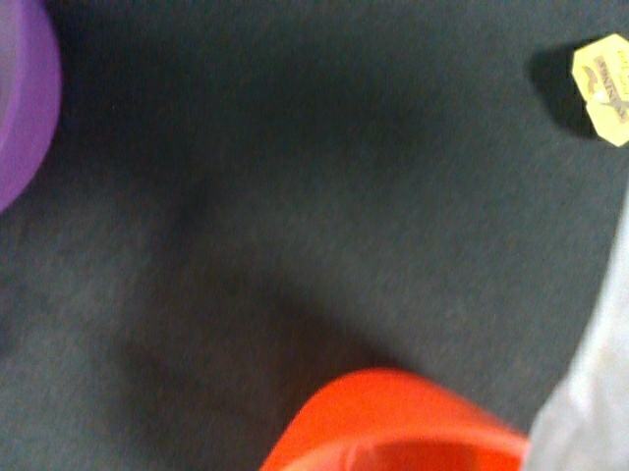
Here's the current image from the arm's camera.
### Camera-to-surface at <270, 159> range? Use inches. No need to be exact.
approx. 7 inches

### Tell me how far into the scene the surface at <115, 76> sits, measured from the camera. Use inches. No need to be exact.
approx. 7 inches

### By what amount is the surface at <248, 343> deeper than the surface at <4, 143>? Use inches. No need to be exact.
approx. 2 inches

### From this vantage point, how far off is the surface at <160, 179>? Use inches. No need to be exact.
approx. 7 inches

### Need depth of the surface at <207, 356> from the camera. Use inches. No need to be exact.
approx. 7 inches

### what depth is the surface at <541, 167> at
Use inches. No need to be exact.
approx. 7 inches

